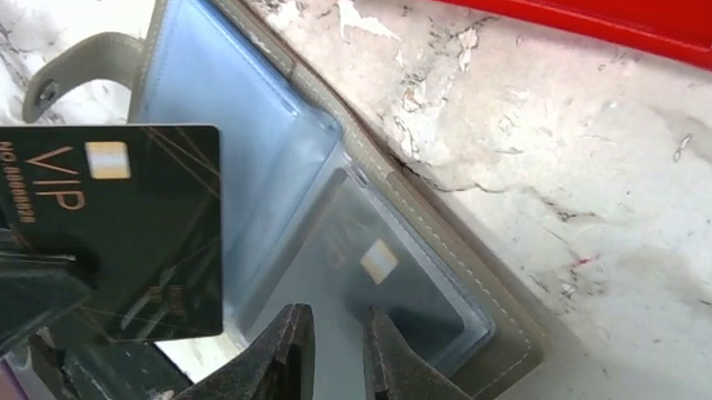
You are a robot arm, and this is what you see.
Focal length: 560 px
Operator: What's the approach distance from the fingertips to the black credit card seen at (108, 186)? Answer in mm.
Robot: 22
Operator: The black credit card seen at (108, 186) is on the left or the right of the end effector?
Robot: left
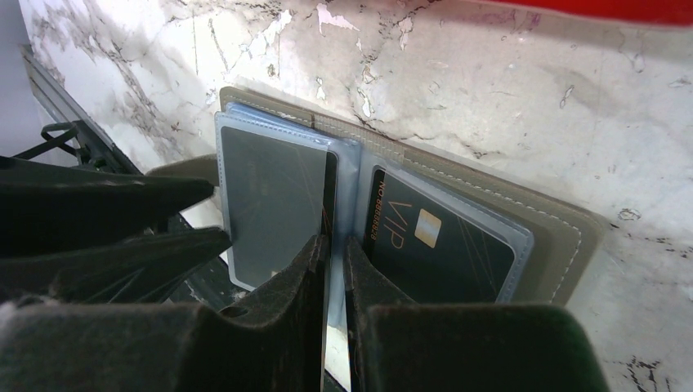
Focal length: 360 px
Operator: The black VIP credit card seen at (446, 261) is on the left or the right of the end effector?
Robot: right
